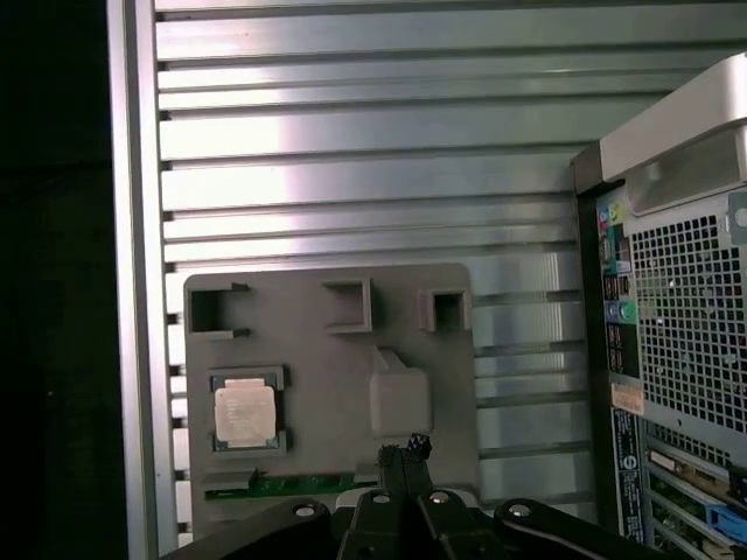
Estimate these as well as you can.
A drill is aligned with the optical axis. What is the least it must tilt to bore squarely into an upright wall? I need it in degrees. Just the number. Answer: 87
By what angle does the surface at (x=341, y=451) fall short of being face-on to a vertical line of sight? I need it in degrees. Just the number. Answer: 1
